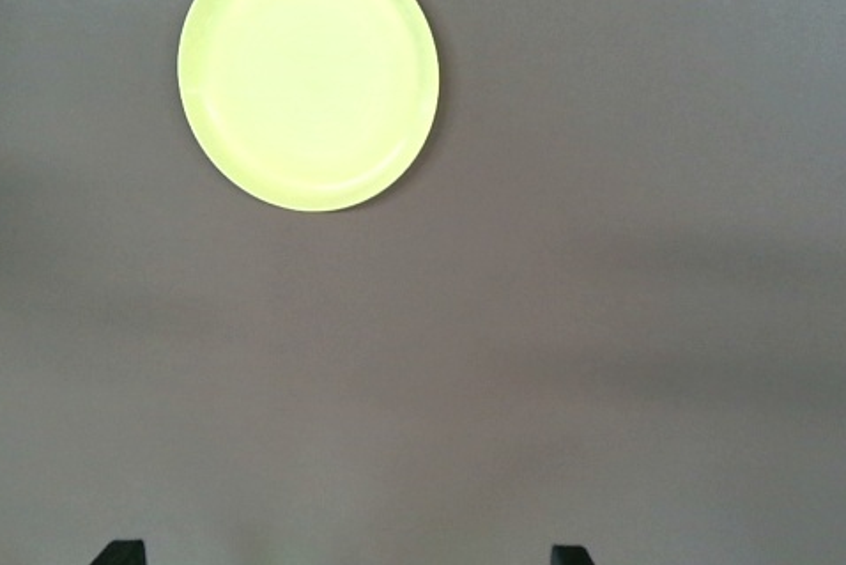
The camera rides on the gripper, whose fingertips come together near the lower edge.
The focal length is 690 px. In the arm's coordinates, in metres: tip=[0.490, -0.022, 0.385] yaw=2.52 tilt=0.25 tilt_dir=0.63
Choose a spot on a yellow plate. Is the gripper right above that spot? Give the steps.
Yellow plate: at (308, 66)
Spot straight below the gripper: (421, 216)
Gap right in the picture ≈ -0.081 m
Gap up in the picture ≈ 0.109 m
Picture right, in the arm's axes = (cos(yaw), sin(yaw)) = (cos(2.52), sin(2.52)) = (-0.813, 0.582)
Picture up, in the arm's axes = (-sin(yaw), cos(yaw)) = (-0.582, -0.813)
Move = gap right × picture right + gap up × picture up = -0.081 × (-0.813, 0.582) + 0.109 × (-0.582, -0.813) = (0.002, -0.136) m
New position = tip + move = (0.490, -0.022) + (0.002, -0.136) = (0.492, -0.158) m
Distance to move = √(0.002² + (-0.136)²) = 0.136 m
Lined up (within 0.02 m)? 0.136 ≥ 0.02, so no
